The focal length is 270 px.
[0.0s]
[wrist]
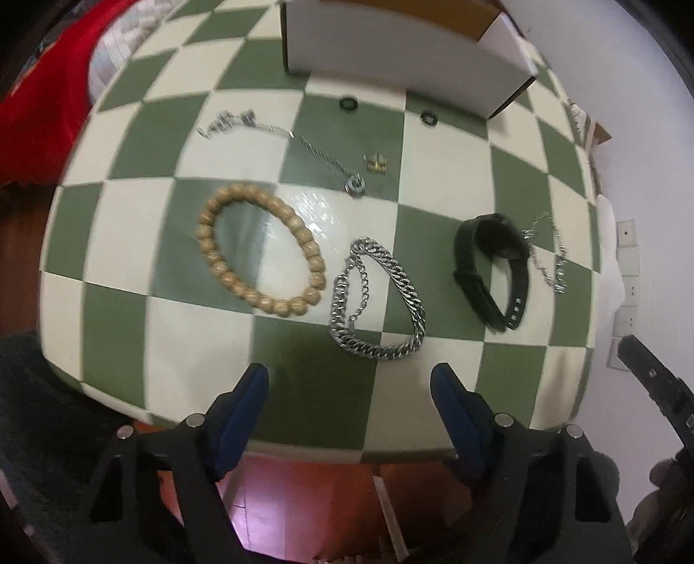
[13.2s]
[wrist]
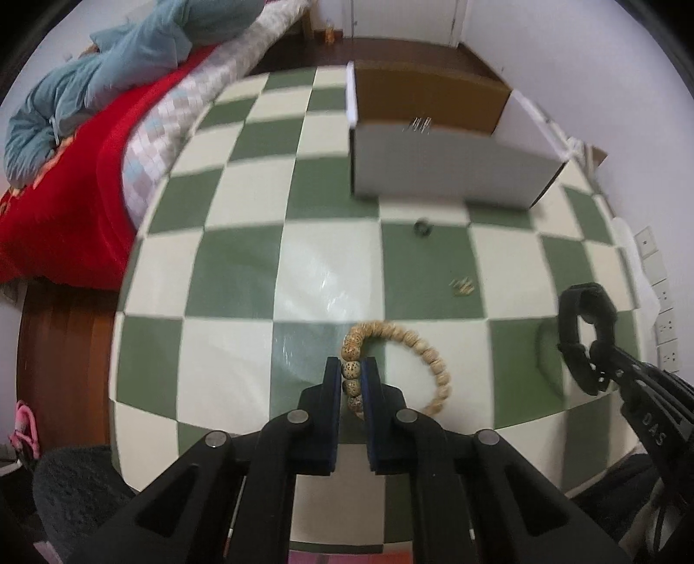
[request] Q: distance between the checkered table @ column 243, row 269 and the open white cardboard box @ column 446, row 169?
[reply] 17.5 centimeters.
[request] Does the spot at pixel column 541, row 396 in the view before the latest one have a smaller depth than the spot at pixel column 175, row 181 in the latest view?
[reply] Yes.
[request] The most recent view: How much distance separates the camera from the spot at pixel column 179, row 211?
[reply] 21.6 centimeters.
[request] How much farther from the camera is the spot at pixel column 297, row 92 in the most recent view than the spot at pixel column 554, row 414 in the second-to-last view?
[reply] 9.2 centimeters.
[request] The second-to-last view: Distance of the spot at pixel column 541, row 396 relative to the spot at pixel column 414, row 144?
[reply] 24.3 centimeters.
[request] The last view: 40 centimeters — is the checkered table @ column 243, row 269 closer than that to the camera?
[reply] Yes.
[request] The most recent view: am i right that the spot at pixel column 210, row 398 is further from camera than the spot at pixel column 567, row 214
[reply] No.
